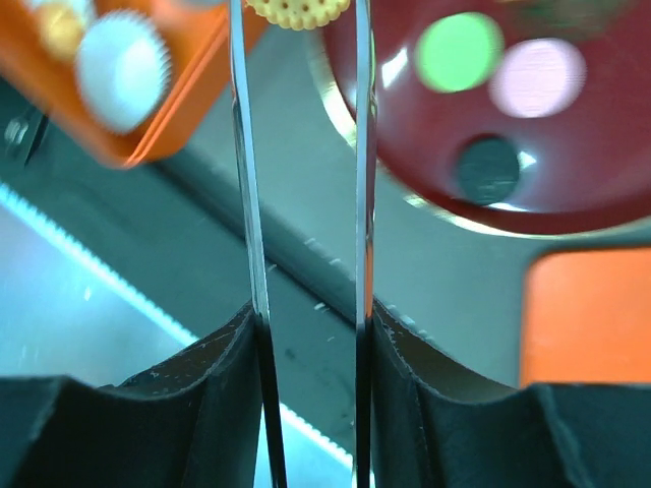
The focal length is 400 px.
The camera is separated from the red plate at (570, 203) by 0.270 m.
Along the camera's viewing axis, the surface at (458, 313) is 0.324 m out.
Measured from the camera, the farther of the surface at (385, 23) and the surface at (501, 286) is the surface at (501, 286).
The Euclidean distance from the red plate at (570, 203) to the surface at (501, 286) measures 0.077 m.
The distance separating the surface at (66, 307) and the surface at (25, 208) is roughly 0.106 m.
